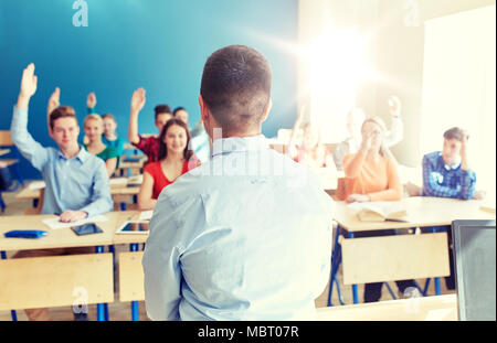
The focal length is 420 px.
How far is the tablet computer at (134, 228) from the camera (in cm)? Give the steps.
Opposite edges: (116, 231), (148, 231)
Actual size ≈ 15.5 cm
Size in pixels = 148 − 116 = 32 px
Distance = focal length × actual size ÷ size in pixels = 420 × 15.5 ÷ 32 = 203.4 cm
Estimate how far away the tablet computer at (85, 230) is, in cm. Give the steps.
Opposite edges: (72, 231), (100, 227)
Actual size ≈ 13.5 cm
Size in pixels = √((100 − 72)² + (231 − 227)²) = 28 px
Distance = focal length × actual size ÷ size in pixels = 420 × 13.5 ÷ 28 = 202.5 cm
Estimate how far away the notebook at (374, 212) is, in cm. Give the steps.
Opposite edges: (351, 209), (406, 209)
Actual size ≈ 30.1 cm
Size in pixels = 406 − 351 = 55 px
Distance = focal length × actual size ÷ size in pixels = 420 × 30.1 ÷ 55 = 229.9 cm
